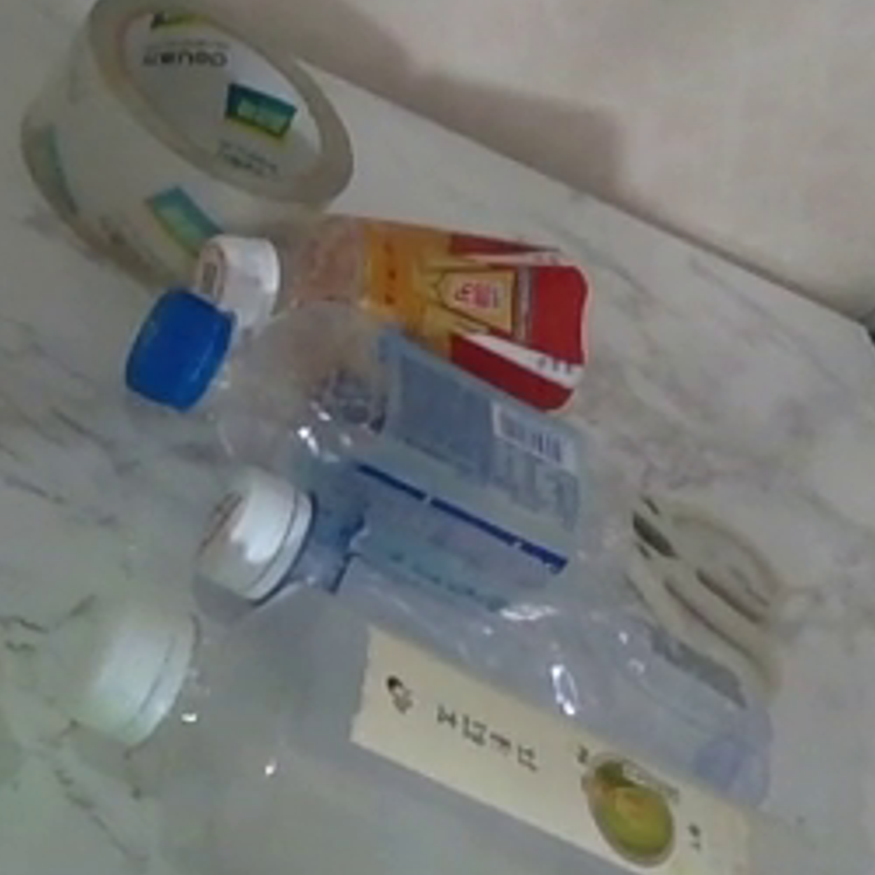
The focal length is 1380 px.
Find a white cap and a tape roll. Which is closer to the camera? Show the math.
White cap: at (260, 530), depth ≈ 34.9 cm
Tape roll: at (176, 131), depth ≈ 42.6 cm
Comparison: 34.9 < 42.6
Closer: white cap
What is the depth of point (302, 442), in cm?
38.2
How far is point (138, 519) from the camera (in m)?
0.379
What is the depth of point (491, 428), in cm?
41.3
